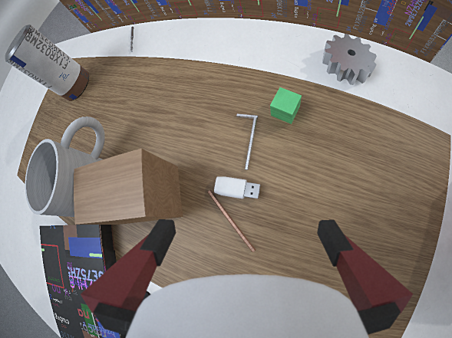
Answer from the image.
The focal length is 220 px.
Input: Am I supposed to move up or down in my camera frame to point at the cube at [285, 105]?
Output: up
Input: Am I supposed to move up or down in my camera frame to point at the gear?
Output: up
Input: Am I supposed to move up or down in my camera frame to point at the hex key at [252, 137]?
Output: up
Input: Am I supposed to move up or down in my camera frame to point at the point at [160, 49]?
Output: up
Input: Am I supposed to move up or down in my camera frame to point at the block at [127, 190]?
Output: up
